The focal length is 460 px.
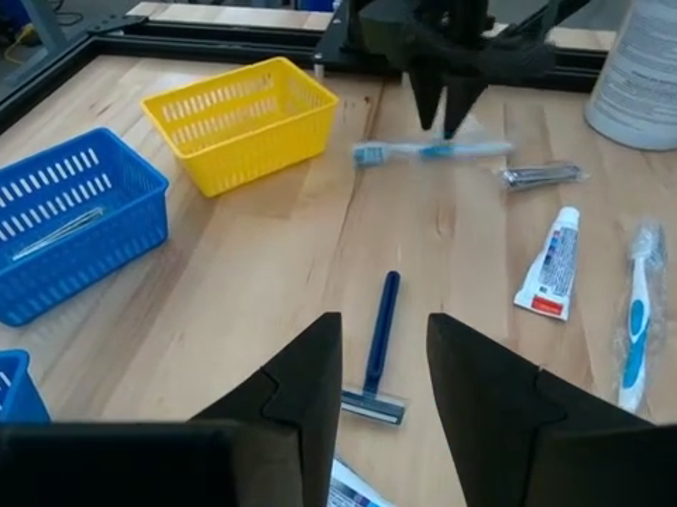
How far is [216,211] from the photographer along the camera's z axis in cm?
39.9

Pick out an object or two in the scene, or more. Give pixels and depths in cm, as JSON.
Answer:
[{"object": "razor", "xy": [377, 352], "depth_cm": 29.6}]

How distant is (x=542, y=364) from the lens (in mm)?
294

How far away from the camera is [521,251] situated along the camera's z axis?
0.361 meters

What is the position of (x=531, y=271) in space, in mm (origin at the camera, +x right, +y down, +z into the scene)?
(143, 13, 337)

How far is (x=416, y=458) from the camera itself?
0.839 feet

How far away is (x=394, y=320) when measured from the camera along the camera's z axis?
31.9 cm

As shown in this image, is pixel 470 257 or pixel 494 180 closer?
pixel 470 257

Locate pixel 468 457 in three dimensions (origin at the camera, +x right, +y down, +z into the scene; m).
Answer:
(0.023, 0.036, 0.080)

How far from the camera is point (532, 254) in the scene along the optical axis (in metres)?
0.359

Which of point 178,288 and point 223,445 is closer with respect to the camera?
point 223,445

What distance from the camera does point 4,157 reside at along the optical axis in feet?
1.513

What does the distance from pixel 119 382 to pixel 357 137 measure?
314 millimetres

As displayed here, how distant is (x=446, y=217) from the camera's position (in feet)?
1.277

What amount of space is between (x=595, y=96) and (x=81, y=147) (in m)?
0.491

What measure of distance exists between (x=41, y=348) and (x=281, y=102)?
32.3 centimetres

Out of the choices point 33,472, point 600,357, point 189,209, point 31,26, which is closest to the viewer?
point 33,472

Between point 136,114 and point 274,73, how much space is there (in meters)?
0.166
